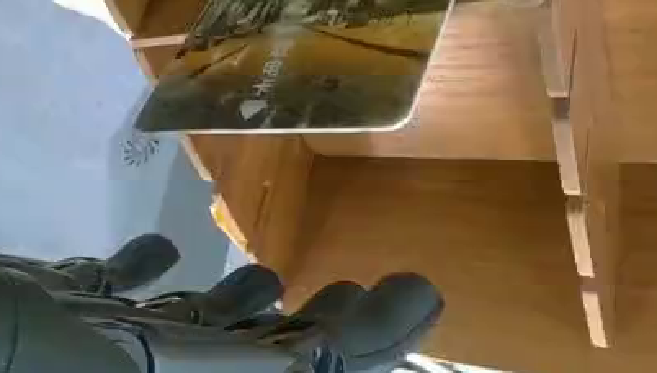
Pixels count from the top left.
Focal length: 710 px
For this image, determine the depth of the card located at x=314, y=13. In mm, please. (Use "n/a" if it's out of view.)

122 mm.

depth of the point at x=152, y=23
In mm, please.

170 mm.

